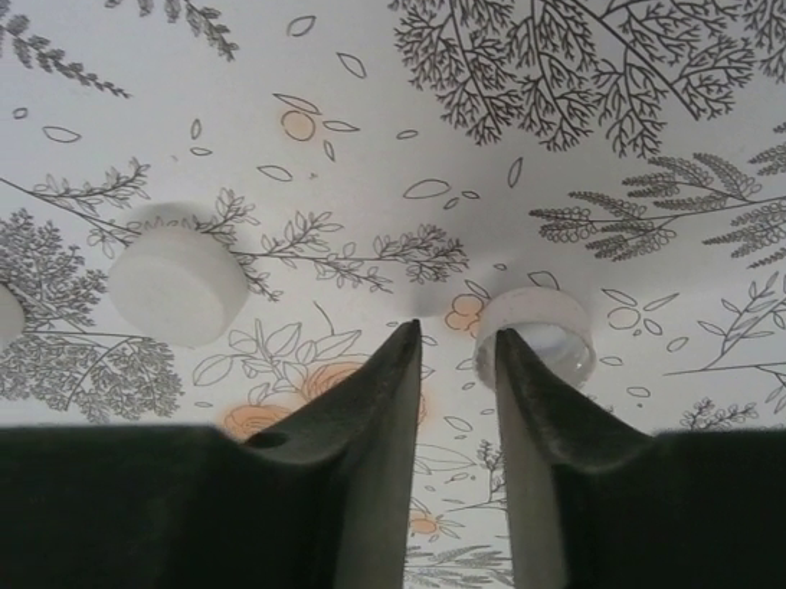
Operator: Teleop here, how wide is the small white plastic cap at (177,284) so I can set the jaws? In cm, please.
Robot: 3.1
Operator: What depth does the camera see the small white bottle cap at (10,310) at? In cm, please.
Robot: 16.5
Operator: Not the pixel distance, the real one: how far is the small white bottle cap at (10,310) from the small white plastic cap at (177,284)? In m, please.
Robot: 0.066
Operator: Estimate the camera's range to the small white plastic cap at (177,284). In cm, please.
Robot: 14.2
